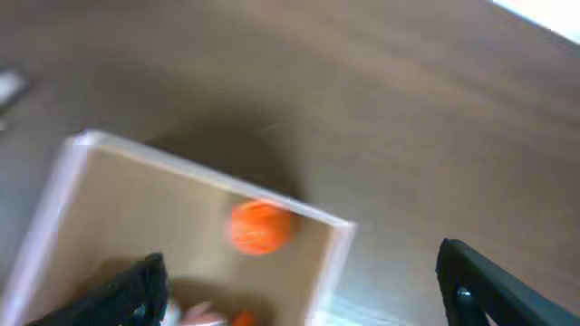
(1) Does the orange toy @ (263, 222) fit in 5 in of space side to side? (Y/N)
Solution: Y
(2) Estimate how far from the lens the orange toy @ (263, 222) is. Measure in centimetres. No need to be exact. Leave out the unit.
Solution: 27
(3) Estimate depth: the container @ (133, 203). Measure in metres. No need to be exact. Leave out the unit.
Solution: 0.28
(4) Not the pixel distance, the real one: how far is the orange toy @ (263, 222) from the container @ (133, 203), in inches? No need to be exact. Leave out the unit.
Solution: 5
